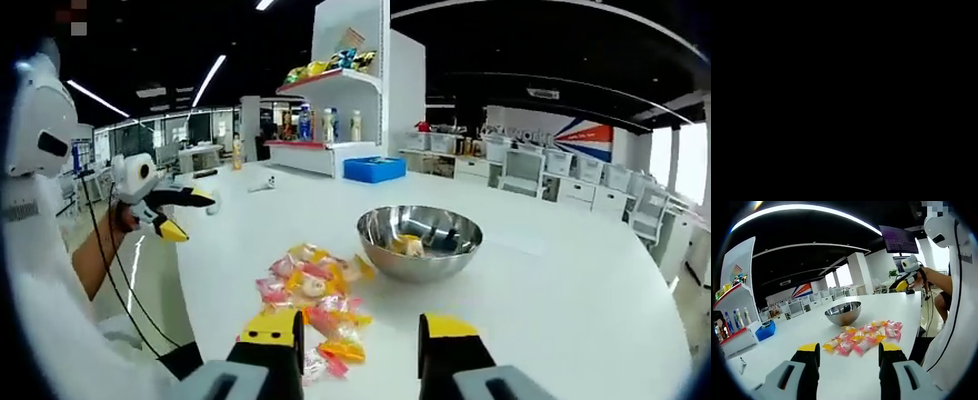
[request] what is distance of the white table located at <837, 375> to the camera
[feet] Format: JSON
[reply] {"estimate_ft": 0.5}
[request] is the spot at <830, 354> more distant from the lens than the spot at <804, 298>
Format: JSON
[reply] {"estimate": false}
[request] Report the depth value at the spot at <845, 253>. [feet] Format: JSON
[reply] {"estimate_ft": 13.5}
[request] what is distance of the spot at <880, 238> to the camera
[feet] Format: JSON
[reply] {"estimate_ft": 10.0}
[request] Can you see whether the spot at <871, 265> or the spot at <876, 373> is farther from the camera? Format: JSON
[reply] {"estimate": "spot at <871, 265>"}
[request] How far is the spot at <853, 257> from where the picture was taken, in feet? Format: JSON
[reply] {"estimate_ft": 13.9}
